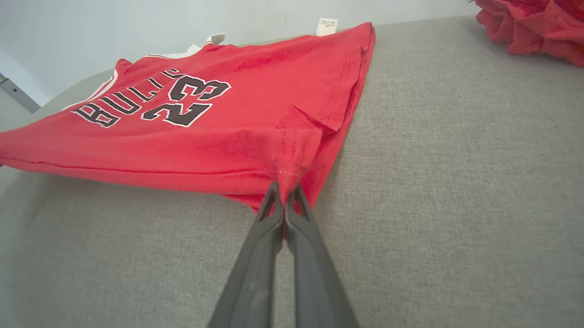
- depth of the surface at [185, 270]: 15.6 centimetres
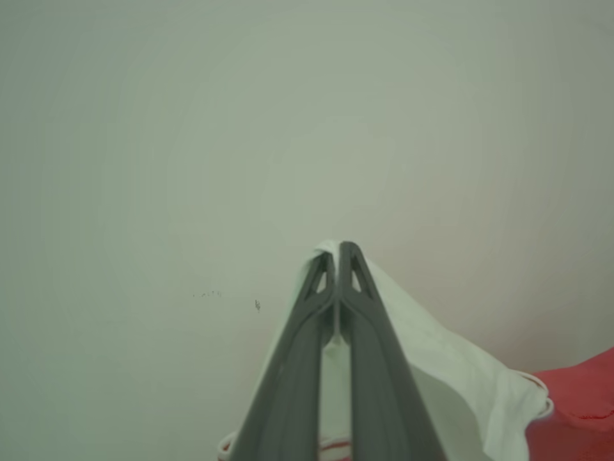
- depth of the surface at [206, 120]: 34.6 centimetres
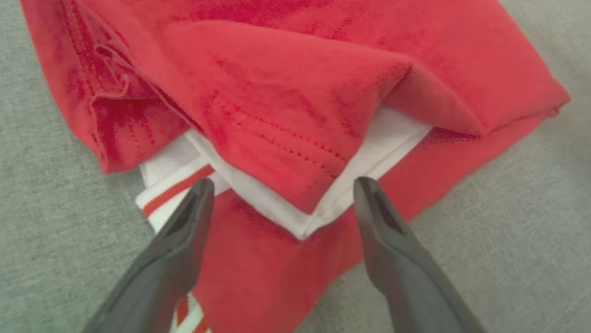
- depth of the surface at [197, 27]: 12.2 centimetres
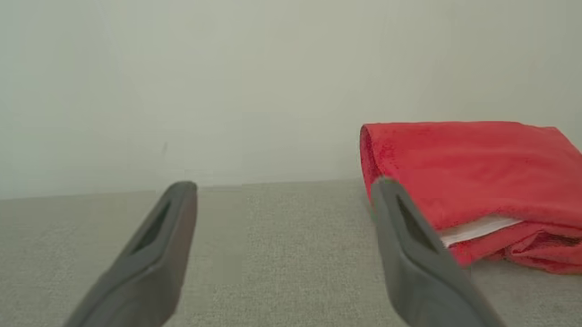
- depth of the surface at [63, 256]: 36.1 centimetres
